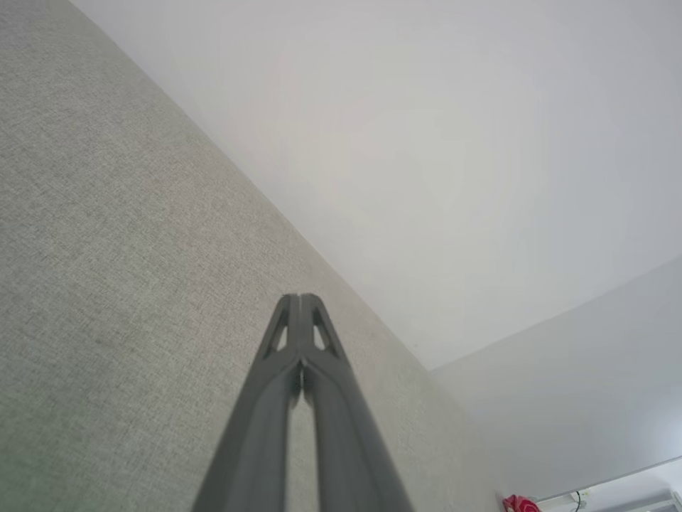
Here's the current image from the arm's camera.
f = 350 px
[request] How much more remote from the camera is the point at <360, 48> than the point at <379, 384> in inches?
[reply] 5.2
[request] Estimate how far from the lens the point at <20, 471> is. Give it in inches.
[reply] 4.8
[request] what is distance between the point at <165, 417> and the point at <144, 109>
Give it in inches.
[reply] 11.3
[request] Is the gap between the camera and the point at <440, 297> smaller than 76 in? (yes/no)
[reply] Yes.
